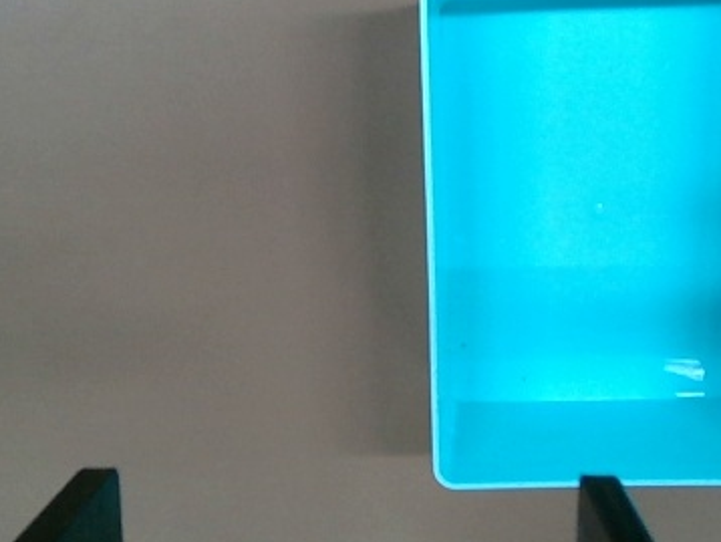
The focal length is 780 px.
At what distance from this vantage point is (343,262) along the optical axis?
1.771 feet

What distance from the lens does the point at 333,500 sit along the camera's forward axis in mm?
594

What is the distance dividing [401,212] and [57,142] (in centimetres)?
23.8

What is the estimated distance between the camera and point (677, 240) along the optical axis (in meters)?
0.515

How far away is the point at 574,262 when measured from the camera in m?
0.527

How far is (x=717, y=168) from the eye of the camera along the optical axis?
49.7 centimetres

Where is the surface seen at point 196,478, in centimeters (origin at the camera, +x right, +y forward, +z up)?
(-12.1, 59.9, -15.2)

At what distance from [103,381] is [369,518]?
219 millimetres

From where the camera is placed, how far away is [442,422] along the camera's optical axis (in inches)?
18.68

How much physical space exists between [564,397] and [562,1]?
0.900 feet

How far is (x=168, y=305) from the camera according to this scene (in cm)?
56.0

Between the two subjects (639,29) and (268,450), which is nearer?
(639,29)

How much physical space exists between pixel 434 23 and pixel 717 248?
244 mm

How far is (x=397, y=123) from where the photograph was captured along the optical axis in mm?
509

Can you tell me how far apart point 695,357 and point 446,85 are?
0.847 ft

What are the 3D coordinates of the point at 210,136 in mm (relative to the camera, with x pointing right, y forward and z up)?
(-100, 522, 91)

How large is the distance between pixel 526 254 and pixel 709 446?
6.62 inches

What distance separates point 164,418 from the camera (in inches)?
23.10

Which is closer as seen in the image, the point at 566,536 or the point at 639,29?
the point at 639,29

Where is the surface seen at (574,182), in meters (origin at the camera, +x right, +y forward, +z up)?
(0.143, 0.511, 0.059)
